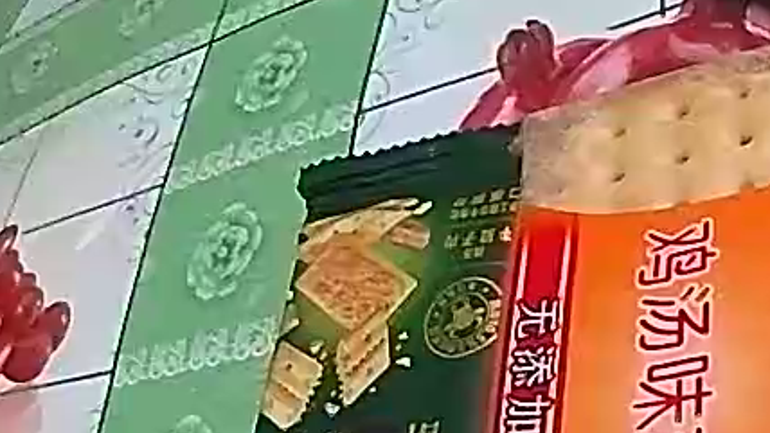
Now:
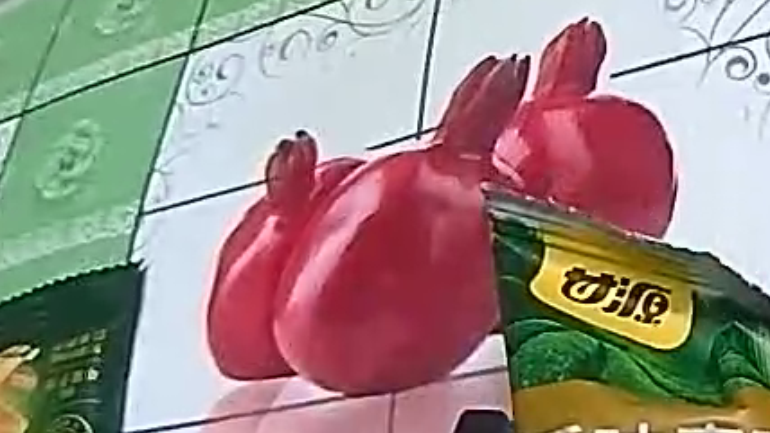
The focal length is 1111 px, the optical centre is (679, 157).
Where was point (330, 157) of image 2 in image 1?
[567, 40]
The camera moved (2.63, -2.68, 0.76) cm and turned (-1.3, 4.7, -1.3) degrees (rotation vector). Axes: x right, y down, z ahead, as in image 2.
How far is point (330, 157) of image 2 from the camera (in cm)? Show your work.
In image 1: (567, 40)
Lens distortion: too large to triangulate
Estimated depth ≈ 19.3 cm
